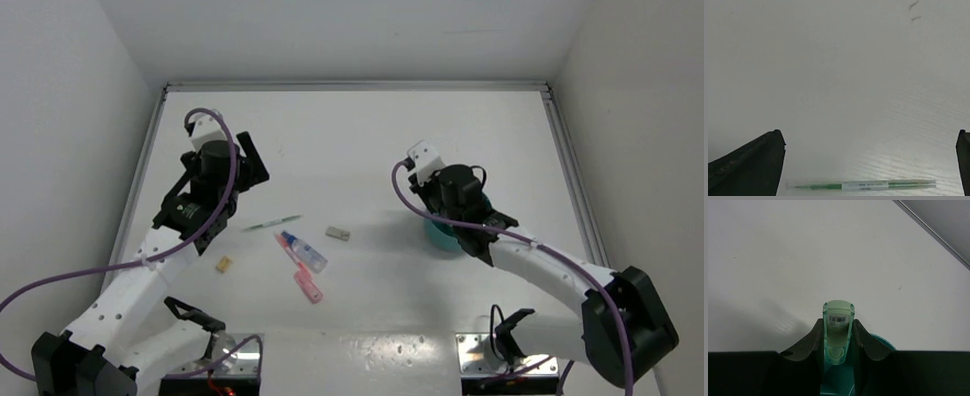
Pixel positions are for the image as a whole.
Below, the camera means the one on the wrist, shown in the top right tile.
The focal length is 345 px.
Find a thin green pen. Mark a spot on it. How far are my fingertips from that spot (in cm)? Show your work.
Where the fingertips would meet: pixel (869, 139), depth ~ 14.9 cm
Thin green pen: pixel (863, 185), depth ~ 35.3 cm
Ahead = object depth - fingertip depth = 35.3 - 14.9 = 20.4 cm
Right of the fingertips ~ -1.5 cm
Down from the fingertips ~ 7.4 cm
Distance = sqrt(ahead**2 + right**2 + down**2) = sqrt(20.4**2 + (-1.5)**2 + 7.4**2) = 21.8 cm
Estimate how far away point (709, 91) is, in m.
0.346
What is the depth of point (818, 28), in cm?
38.4
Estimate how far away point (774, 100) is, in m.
0.357
